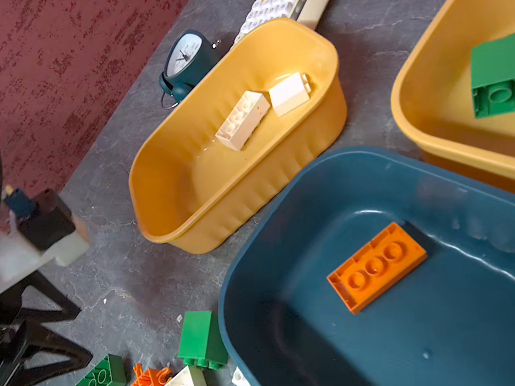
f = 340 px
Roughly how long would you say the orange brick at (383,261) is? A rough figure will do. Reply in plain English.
6 cm or so.
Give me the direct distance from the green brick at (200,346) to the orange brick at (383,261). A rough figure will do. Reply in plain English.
Roughly 16 cm in a straight line.
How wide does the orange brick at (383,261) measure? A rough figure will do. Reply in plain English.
Somewhere near 3 cm.
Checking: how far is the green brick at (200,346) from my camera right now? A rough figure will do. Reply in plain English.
It's about 29 cm away.
